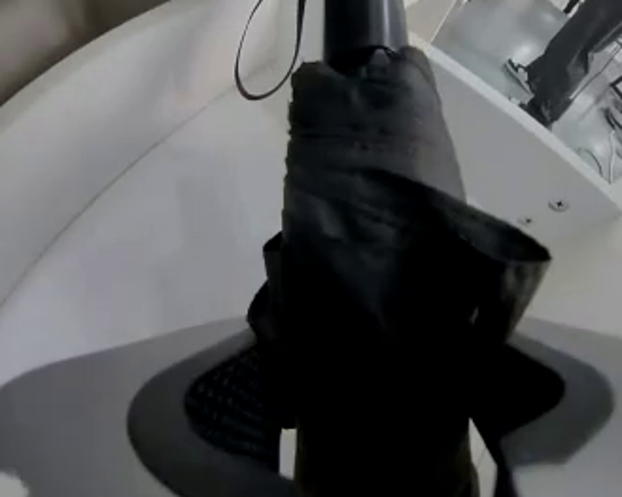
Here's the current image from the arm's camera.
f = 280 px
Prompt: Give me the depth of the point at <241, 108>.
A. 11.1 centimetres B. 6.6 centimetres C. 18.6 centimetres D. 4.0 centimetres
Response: C. 18.6 centimetres

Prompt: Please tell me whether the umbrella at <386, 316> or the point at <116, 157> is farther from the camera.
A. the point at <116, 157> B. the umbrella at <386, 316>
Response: A. the point at <116, 157>

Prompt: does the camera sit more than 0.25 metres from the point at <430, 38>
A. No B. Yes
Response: B. Yes

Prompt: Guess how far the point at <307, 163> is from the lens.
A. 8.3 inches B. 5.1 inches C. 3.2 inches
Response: C. 3.2 inches

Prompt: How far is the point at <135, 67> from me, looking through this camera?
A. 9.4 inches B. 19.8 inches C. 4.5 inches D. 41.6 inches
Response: C. 4.5 inches

